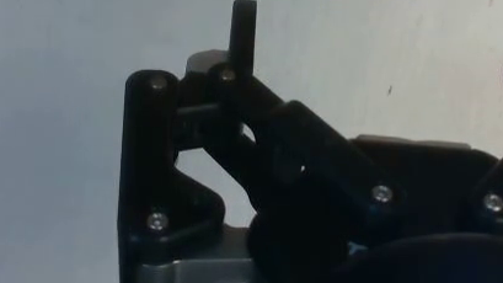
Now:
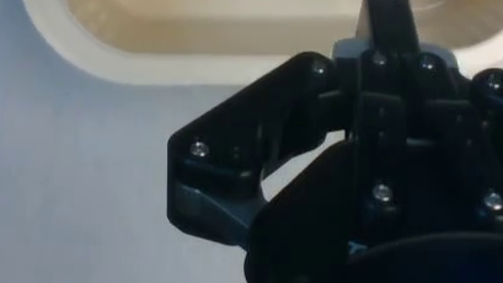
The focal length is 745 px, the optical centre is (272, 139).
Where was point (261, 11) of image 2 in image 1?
out of view
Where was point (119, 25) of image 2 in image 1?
out of view
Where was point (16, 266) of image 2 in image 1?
out of view
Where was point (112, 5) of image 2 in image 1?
out of view
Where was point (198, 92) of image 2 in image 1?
out of view
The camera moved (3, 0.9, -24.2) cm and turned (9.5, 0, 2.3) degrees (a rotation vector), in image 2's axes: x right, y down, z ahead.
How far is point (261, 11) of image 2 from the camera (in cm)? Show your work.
In image 1: out of view, so can't triangulate
Depth by eye ≈ 61.1 cm
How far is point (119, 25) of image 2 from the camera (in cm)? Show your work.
In image 1: out of view, so can't triangulate
Depth by eye ≈ 56.4 cm
